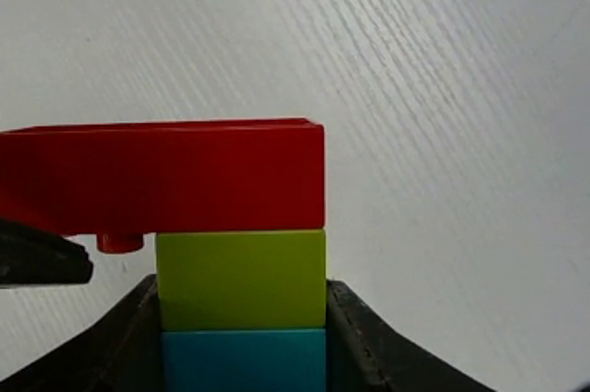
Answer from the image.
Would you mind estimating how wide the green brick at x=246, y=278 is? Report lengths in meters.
0.019 meters
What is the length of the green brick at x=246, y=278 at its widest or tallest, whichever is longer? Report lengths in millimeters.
31 millimeters
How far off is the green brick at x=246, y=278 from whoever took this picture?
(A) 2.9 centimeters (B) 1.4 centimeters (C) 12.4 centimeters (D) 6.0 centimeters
C
